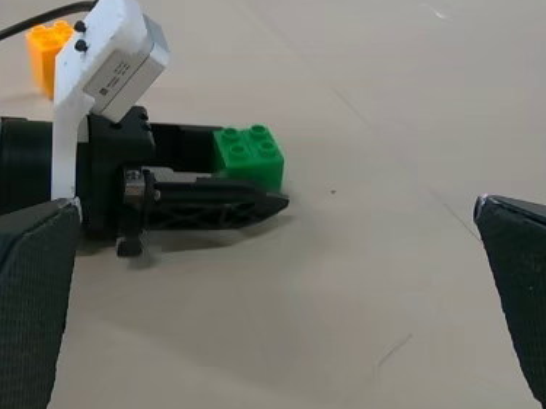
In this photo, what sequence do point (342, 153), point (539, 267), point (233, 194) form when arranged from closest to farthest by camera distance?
point (539, 267)
point (233, 194)
point (342, 153)

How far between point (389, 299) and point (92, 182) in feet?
0.456

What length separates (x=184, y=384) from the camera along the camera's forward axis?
22.2 cm

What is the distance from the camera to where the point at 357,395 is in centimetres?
22.6

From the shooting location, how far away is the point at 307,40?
1.524 feet

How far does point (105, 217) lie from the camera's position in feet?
0.805

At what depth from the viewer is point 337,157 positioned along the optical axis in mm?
343

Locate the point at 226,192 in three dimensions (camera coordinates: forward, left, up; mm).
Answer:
(262, 21, 6)

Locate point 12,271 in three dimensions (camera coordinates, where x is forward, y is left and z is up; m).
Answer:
(0.070, 0.033, -0.008)

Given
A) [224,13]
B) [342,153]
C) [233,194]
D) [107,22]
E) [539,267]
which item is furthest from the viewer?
[224,13]

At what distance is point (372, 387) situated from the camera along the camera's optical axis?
9.04 inches

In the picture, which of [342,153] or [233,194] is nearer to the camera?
[233,194]

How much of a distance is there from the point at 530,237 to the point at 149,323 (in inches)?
7.11

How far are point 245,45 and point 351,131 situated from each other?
0.132 meters

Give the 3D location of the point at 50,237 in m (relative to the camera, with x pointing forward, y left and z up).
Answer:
(0.084, 0.033, -0.005)

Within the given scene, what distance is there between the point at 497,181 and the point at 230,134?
16.0cm

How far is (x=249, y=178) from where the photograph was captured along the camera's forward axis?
280 millimetres

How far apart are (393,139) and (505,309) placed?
27.6cm

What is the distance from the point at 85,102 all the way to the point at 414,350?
0.165m

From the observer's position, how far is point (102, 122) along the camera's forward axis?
233 mm

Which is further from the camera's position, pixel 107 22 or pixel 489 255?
pixel 107 22

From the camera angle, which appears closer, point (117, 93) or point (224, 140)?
point (117, 93)

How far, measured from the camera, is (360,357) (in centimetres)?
24.0
